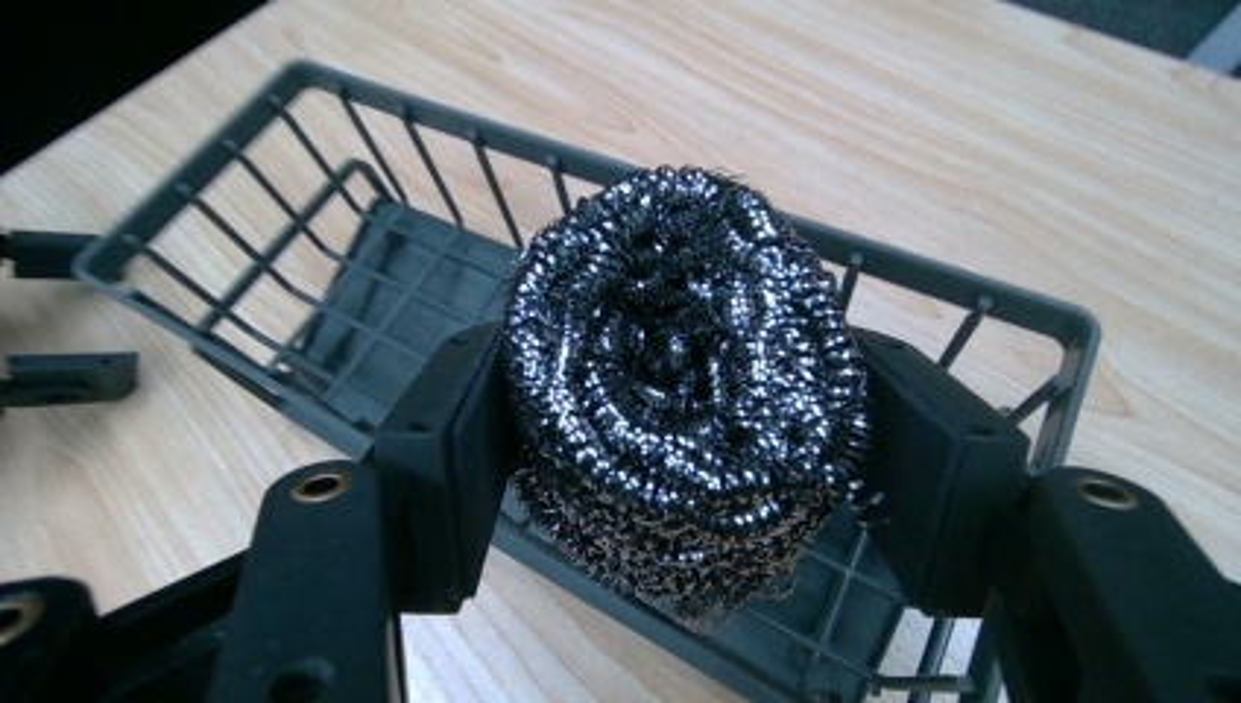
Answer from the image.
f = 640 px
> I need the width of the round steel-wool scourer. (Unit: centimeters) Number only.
4.5
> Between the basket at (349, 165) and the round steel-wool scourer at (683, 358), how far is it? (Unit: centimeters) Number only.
19.8
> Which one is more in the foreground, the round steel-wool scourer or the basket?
round steel-wool scourer
